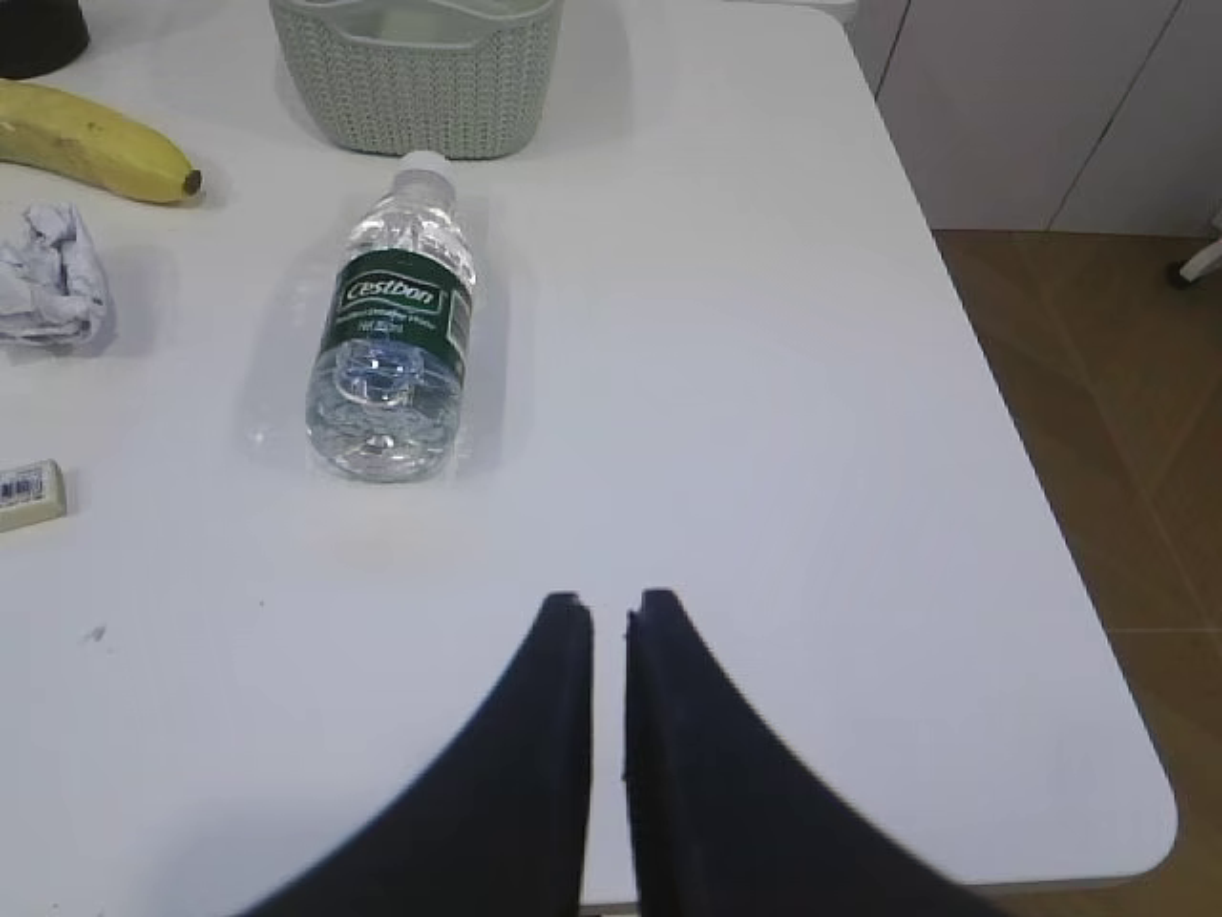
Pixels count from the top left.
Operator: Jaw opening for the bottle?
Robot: 5.8 centimetres
